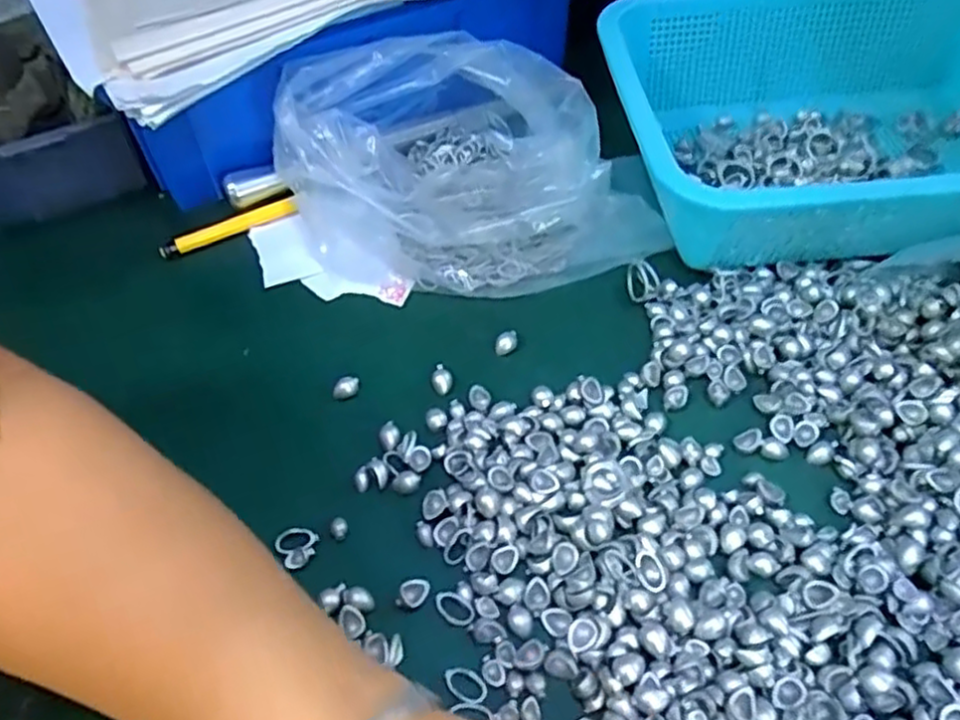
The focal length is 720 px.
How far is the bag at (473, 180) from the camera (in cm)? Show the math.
Edge pixels: (302, 223), (667, 225)
Physical size ≈ 19.5 cm
Size in the image = √((667 - 302)² + (225 - 223)²) = 365 px
Distance = focal length · physical size / size in the image = 720 · 19.5 / 365 = 38.5 cm
